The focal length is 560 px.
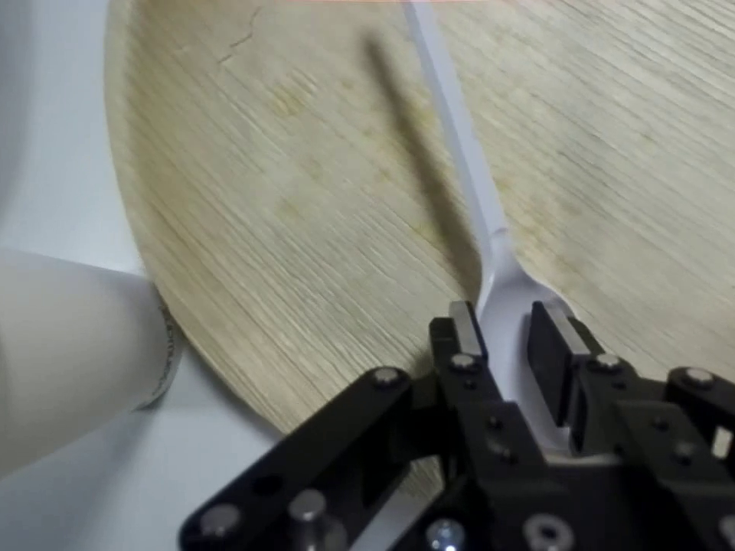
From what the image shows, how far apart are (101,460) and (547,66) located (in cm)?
21.8

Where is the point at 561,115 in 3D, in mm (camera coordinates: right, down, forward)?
(64, -53, 180)

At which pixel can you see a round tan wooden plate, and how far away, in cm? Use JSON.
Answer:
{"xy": [670, 190], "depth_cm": 17.2}

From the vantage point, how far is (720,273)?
0.168 meters

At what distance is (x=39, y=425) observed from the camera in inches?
5.75

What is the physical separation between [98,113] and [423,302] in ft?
0.493

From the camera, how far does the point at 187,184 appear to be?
0.649ft

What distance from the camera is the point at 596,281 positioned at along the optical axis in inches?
6.97

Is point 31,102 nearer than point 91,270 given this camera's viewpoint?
No

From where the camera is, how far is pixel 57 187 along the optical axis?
23.4 centimetres

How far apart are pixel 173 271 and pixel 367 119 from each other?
0.085m

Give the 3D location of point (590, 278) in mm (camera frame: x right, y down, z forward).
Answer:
(73, 1, 177)

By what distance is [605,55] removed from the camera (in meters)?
0.177

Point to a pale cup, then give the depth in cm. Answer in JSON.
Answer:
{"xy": [64, 322], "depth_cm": 15.5}

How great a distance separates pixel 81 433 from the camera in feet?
0.571

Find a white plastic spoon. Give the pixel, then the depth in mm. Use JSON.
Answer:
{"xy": [458, 138], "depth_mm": 168}

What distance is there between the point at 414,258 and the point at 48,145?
0.515ft

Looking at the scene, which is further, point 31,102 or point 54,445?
point 31,102

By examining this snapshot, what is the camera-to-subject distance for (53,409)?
0.491 ft

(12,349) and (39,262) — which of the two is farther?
(39,262)
